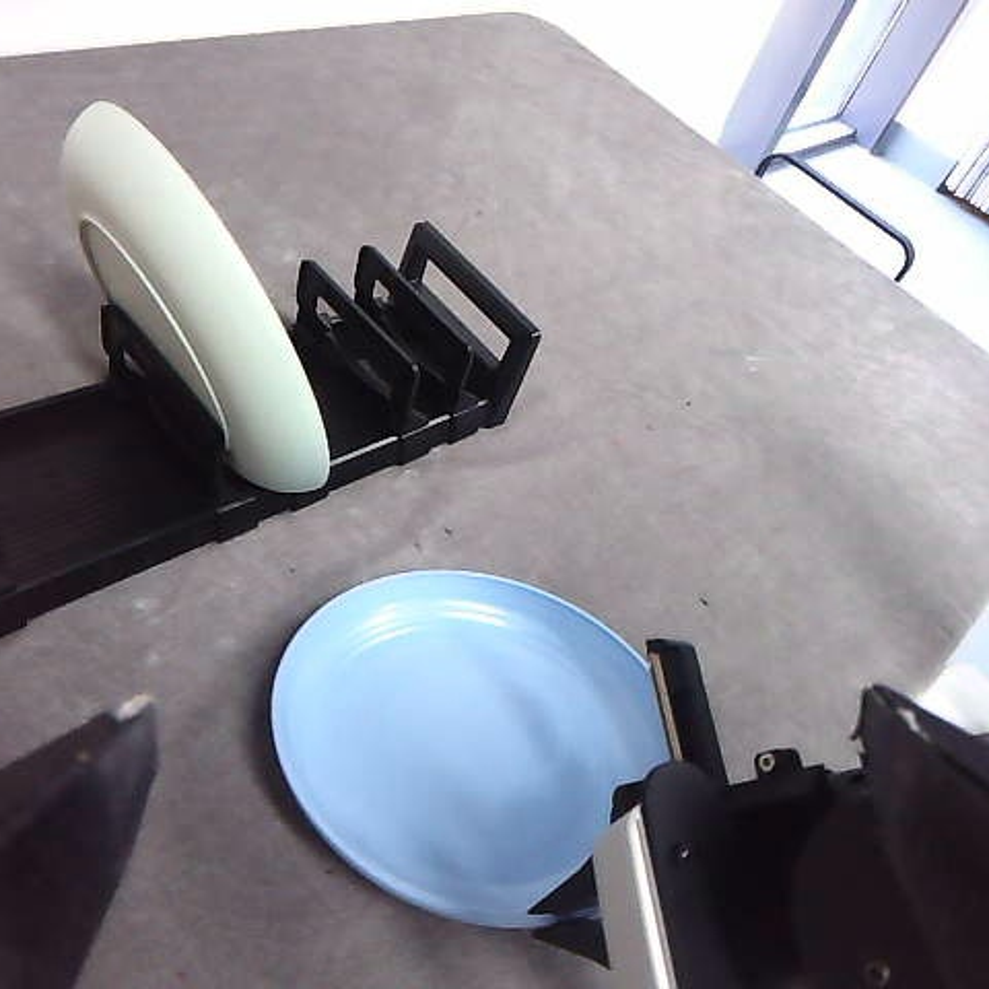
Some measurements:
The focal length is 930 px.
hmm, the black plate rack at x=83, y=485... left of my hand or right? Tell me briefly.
Left!
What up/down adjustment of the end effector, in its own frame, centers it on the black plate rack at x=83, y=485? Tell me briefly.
Go 95 mm down.
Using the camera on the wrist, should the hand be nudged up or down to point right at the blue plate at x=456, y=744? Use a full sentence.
Shift down, then it points at the blue plate at x=456, y=744.
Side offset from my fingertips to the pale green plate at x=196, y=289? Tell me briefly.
124 mm to the left, roughly.
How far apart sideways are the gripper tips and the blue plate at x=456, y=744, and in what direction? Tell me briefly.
That's 27 mm to the left.
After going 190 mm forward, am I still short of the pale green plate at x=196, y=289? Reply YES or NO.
YES
